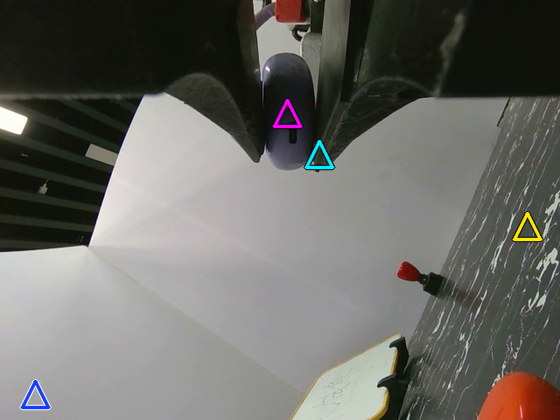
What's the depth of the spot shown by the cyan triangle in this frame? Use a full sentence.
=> The distance between the camera and the spot shown by the cyan triangle comes out to 5 inches.
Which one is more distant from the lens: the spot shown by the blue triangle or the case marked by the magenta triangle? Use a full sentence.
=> Between the spot shown by the blue triangle and the case marked by the magenta triangle, the greater distance from the camera belongs to the spot shown by the blue triangle.
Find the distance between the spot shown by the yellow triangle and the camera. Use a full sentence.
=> The distance between the camera and the spot shown by the yellow triangle comes out to 11 inches.
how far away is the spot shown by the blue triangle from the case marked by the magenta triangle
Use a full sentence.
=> The spot shown by the blue triangle lies at a distance from the case marked by the magenta triangle of about 25 inches.
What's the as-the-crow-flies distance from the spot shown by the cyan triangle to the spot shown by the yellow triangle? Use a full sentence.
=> In the real scene, the spot shown by the cyan triangle and the spot shown by the yellow triangle are separated by 10 inches, point to point.
